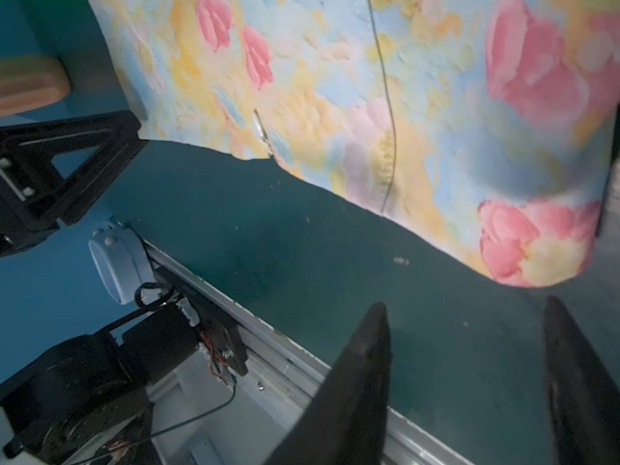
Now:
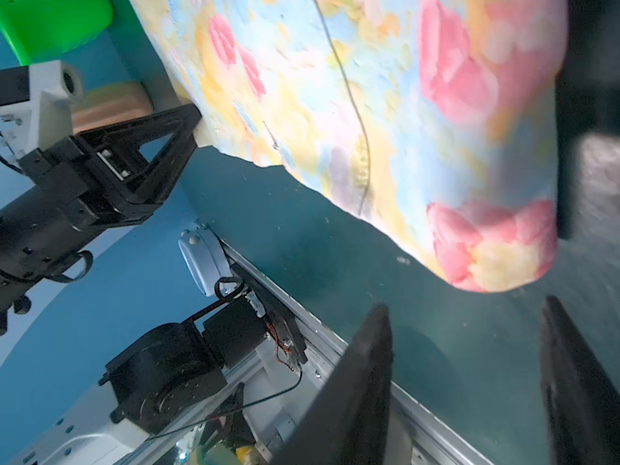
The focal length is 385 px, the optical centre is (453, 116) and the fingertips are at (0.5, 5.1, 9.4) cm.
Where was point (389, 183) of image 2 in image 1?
[423, 180]
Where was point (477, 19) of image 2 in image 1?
[577, 29]
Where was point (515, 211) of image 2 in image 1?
[575, 210]
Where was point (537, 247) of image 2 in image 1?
[584, 244]
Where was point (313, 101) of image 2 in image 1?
[334, 94]
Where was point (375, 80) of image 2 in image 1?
[419, 77]
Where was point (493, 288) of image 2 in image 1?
[539, 283]
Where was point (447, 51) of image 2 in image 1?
[534, 56]
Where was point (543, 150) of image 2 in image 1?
[603, 154]
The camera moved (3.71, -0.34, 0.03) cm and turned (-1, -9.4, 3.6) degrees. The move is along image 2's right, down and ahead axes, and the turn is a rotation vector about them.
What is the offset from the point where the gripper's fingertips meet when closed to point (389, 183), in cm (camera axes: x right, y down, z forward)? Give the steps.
Match in image 1: (423, 180)
Lens distortion: small
Without the rotation = (423, 180) rotated by (1, 9.4, -3.6) degrees = (490, 173)
Parallax in x = 490 − 389 = 101 px
Pixels from centre = 490 − 453 = 37 px
Depth = (focal length × move right − pixels from centre × move ahead) ÷ parallax = (385 × 3.71 − 37 × 0.03) ÷ 101 = (1428.35 − 1.11) ÷ 101 = 1427.24 ÷ 101 = 14.1 cm
Right of the camera ≈ -2.4 cm
Down from the camera ≈ 2.3 cm
From the fingertips = (right, down, depth) − fingertips = (-2.4, 2.3, 14.1) − (0.5, 5.1, 9.4) = (-2.9, -2.8, 4.7) cm
Between the fingers? no
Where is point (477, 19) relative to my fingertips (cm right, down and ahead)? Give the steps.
Match in image 1: (577, 29)
Lens distortion: small
Without the rotation = (577, 29) rotated by (1, 9.4, -3.6) degrees = (645, 5)
Parallax in x = 645 − 477 = 168 px
Pixels from centre = 645 − 453 = 192 px
Depth = (focal length × move right − pixels from centre × move ahead) ÷ parallax = (385 × 3.71 − 192 × 0.03) ÷ 168 = (1428.35 − 5.76) ÷ 168 = 1422.59 ÷ 168 = 8.5 cm
Right of the camera = (x − centre x) × depth ÷ focal length = (477 − 453) × 8.5 ÷ 385 = 0.5 cm
Down from the camera = (y − centre y) × depth ÷ focal length = (19 − 116) × 8.5 ÷ 385 = -2.1 cm
From the fingertips = (right, down, depth) − fingertips = (0.5, -2.1, 8.5) − (0.5, 5.1, 9.4) = (0.0, -7.2, -0.9) cm
Between the fingers? no
